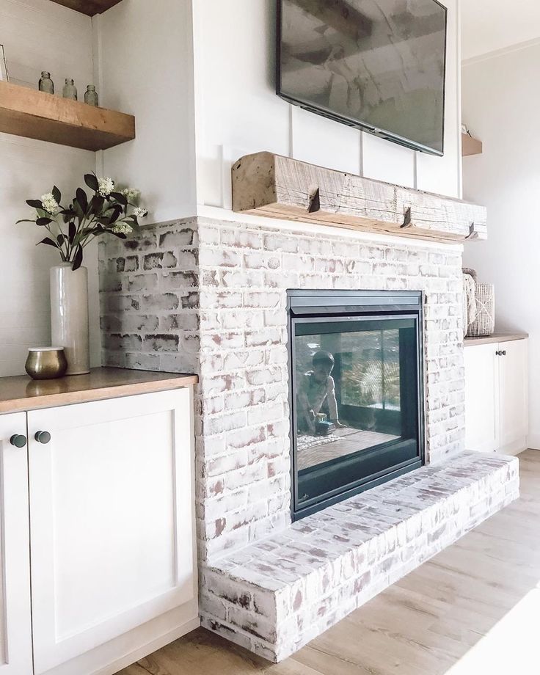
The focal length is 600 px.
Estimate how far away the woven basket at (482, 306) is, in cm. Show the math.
Endpoints: (488, 283), (479, 337)
True size ≈ 34.7 cm
Size in the image = √((488 - 479)² + (337 - 283)²) = 55 px
Depth = focal length × true size / size in the image = 600 × 34.7 / 55 = 378.5 cm
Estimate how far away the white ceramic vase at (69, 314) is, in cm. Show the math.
Endpoints: (68, 266), (71, 375)
True size ≈ 36.1 cm
Size in the image = √((71 - 68)² + (375 - 266)²) = 109 px
Depth = focal length × true size / size in the image = 600 × 36.1 / 109 = 198.7 cm
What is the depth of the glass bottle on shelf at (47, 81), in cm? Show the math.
Endpoints: (46, 71), (46, 93)
True size ≈ 7.0 cm
Size in the image = 93 - 71 = 22 px
Depth = focal length × true size / size in the image = 600 × 7.0 / 22 = 190.9 cm
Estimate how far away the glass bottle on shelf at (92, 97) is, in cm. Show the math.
Endpoints: (91, 84), (91, 105)
True size ≈ 7.3 cm
Size in the image = 105 - 84 = 21 px
Depth = focal length × true size / size in the image = 600 × 7.3 / 21 = 208.6 cm
